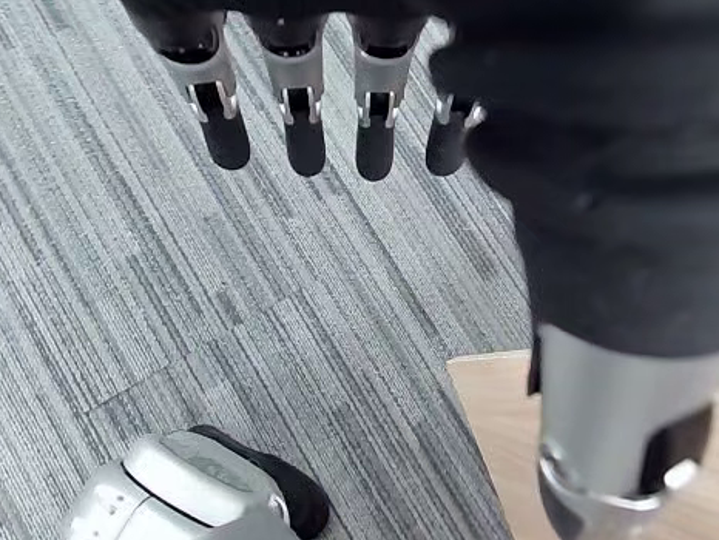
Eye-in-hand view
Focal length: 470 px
Which of point x=637, y=536 or point x=181, y=73 is the shorter distance from the camera?
Options: point x=181, y=73 | point x=637, y=536
Answer:
point x=181, y=73
Depth comparison between point x=496, y=420 and point x=125, y=172: which is farther?
Options: point x=125, y=172 | point x=496, y=420
Answer:
point x=125, y=172
I'm trying to figure out if point x=415, y=119 or point x=355, y=480 is closer to the camera. Which?
Options: point x=355, y=480 | point x=415, y=119
Answer:
point x=355, y=480
Any idea how far point x=374, y=332 is from point x=355, y=480?
Options: 4 centimeters | 36 centimeters | 18 centimeters | 9 centimeters
Answer:
18 centimeters
Depth estimate for point x=374, y=332, please.
Options: 61 centimeters | 121 centimeters | 240 centimeters
Answer:
61 centimeters
